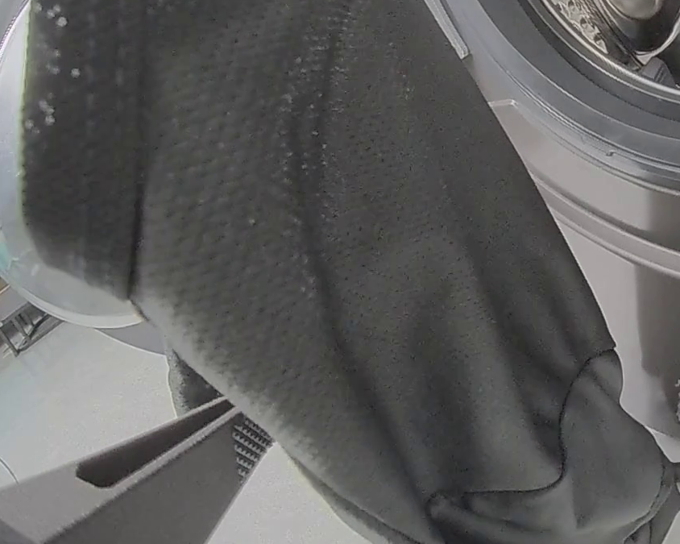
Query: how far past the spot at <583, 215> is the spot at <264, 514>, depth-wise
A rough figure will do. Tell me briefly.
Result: It's 33 cm deeper.
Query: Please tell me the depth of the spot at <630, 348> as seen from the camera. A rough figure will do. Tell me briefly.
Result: Estimated at 30 cm.
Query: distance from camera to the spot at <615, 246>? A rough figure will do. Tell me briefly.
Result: The camera is 24 cm from the spot at <615, 246>.
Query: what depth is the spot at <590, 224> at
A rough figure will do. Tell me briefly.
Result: I'd say 25 cm.
